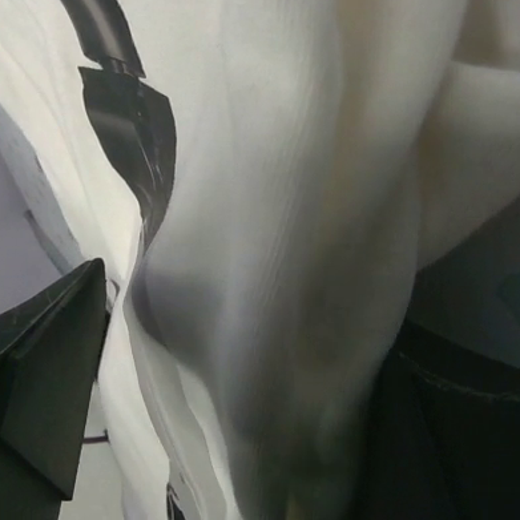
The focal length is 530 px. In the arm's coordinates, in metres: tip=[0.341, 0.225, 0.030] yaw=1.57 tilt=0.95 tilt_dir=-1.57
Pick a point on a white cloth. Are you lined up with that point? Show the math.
White cloth: pixel (377, 55)
Spot straight below the gripper: (270, 230)
Offset right in the image: about 0.030 m
Offset up in the image: about 0.083 m
Image right, in the arm's axes = (cos(yaw), sin(yaw)) = (cos(1.57), sin(1.57)) = (0.001, 1.000)
Image up, in the arm's axes = (-sin(yaw), cos(yaw)) = (-1.000, 0.001)
Move = offset right * image right + offset up * image up = 0.030 * (0.001, 1.000) + 0.083 * (-1.000, 0.001) = (-0.083, 0.030) m
Goal = tip + move = (0.341, 0.225) + (-0.083, 0.030) = (0.258, 0.255) m
Length of the move = sqrt((-0.083)^2 + 0.030^2) = 0.088 m
Lined up (within 0.02 m)? 0.088 >= 0.02, so no
